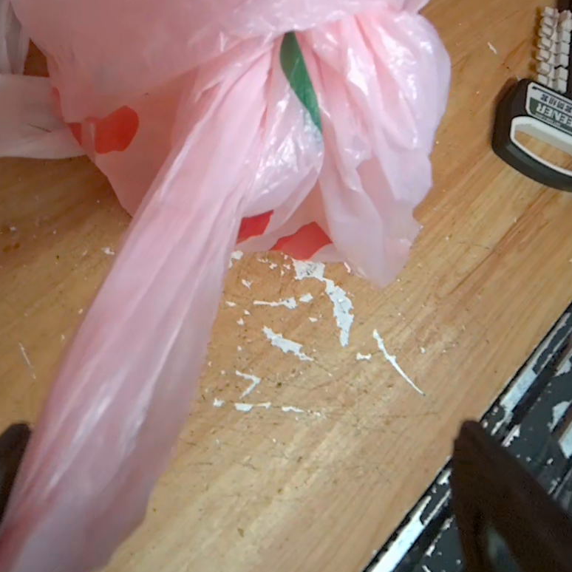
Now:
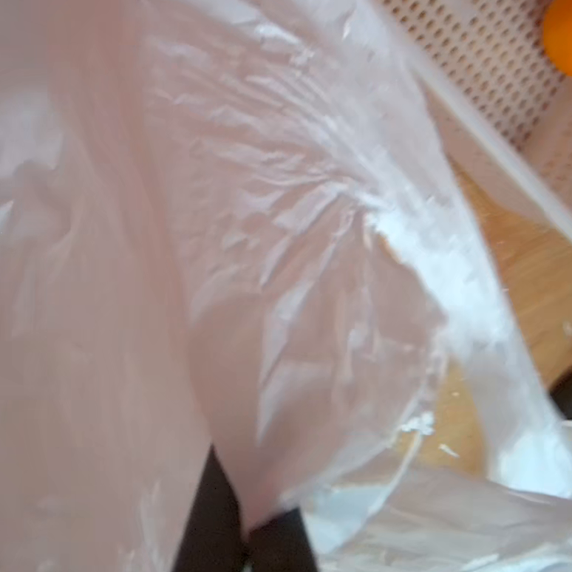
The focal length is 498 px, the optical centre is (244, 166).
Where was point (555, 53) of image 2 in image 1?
out of view
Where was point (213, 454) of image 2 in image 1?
on the gripper
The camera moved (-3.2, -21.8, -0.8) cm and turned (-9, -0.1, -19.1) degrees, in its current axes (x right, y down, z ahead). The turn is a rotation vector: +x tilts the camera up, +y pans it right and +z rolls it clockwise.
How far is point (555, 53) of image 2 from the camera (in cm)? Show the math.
In image 1: out of view, so can't triangulate
Depth by eye: about 41.1 cm
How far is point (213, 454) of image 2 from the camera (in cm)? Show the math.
In image 1: it moves with the camera, so can't triangulate
Depth by eye: about 8.6 cm
